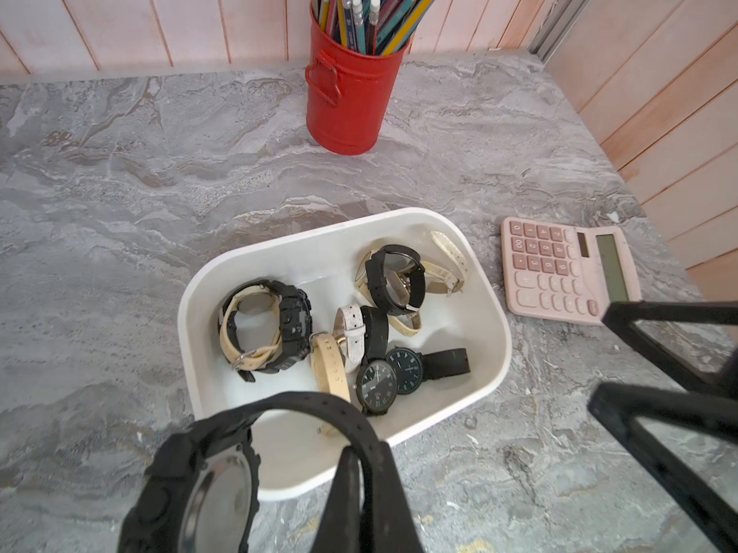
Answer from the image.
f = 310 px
Q1. If this photo were printed on thin paper and viewed through the back against a light, would the calculator appear to the right or left of the black watch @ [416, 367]?
A1. Left.

Q2. Cropping slivers off the image's upper edge, which object is lost sooner, the black watch or the calculator?
A2. The calculator.

Q3. To tow the calculator closer to the centre of the photo, which side of it should the rope be tied to, left or right?
A3. Left.

Q4. After rotating the image 180 degrees, would the black watch be shown lower than the calculator?
A4. No.

